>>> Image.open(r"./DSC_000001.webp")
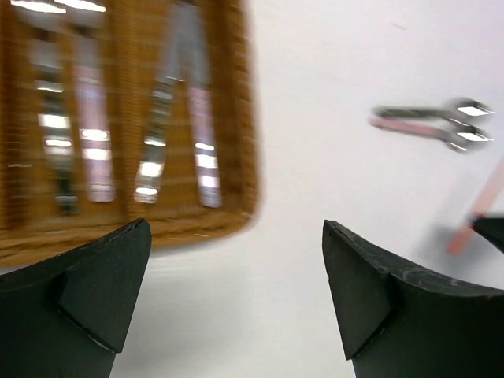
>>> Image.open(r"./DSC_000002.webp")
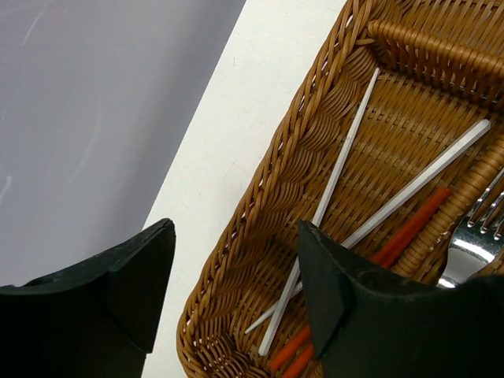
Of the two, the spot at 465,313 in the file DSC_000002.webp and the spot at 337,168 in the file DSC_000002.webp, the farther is the spot at 337,168 in the file DSC_000002.webp.
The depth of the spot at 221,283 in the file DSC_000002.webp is 23.1 cm.
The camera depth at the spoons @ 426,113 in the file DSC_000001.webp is 45.2 cm.
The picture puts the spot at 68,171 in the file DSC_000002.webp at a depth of 29.7 cm.
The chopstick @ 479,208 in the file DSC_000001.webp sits 49.7 cm from the camera.
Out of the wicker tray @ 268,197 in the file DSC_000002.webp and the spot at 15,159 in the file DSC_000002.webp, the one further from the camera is the spot at 15,159 in the file DSC_000002.webp.
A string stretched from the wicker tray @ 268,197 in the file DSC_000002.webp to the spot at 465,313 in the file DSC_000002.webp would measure 16.8 cm.
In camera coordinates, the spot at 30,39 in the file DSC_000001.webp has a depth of 25.3 cm.
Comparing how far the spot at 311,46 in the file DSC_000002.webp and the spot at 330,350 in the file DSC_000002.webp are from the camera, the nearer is the spot at 330,350 in the file DSC_000002.webp.
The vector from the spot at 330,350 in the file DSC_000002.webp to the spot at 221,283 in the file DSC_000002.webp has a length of 14.8 cm.
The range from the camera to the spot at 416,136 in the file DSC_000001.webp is 44.7 cm.
